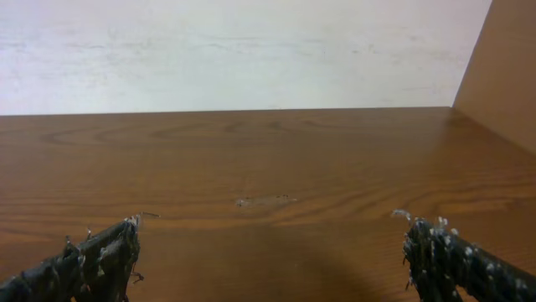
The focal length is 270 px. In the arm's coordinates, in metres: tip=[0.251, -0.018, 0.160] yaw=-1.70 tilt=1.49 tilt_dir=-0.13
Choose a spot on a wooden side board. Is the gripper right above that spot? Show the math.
Wooden side board: pixel (362, 162)
Where the gripper would land: below the picture
Error right in the picture: about 0.160 m
Error up in the picture: about 0.325 m
Picture right, in the arm's axes = (cos(yaw), sin(yaw)) = (cos(-1.70), sin(-1.70)) = (-0.129, -0.992)
Picture up, in the arm's axes = (-sin(yaw), cos(yaw)) = (0.992, -0.129)
Move = error right * picture right + error up * picture up = 0.160 * (-0.129, -0.992) + 0.325 * (0.992, -0.129) = (0.302, -0.201) m
New position = tip + move = (0.251, -0.018) + (0.302, -0.201) = (0.553, -0.219) m
Length of the move = sqrt(0.302^2 + (-0.201)^2) = 0.363 m
Lined up (within 0.02 m)? 0.363 >= 0.02, so no
